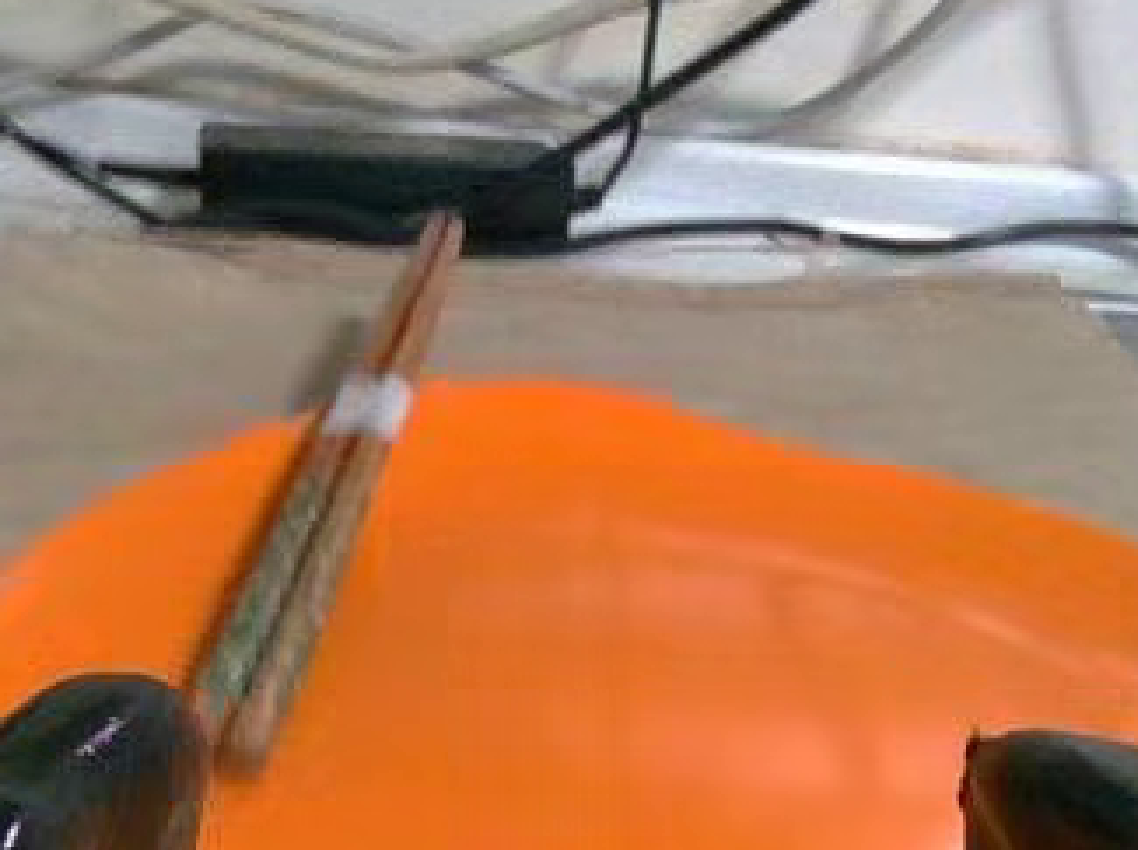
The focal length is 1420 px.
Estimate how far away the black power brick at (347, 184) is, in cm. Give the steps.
Physical size ~ 13.5 cm
Opposite edges: (197, 174), (571, 199)
Size in pixels = sqrt((571 - 197)**2 + (199 - 174)**2) = 375 px
Distance from the camera = focal length * physical size / size in pixels = 1420 * 13.5 / 375 = 51.1 cm
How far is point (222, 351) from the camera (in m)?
0.35
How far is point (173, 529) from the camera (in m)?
0.25
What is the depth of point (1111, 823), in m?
0.08
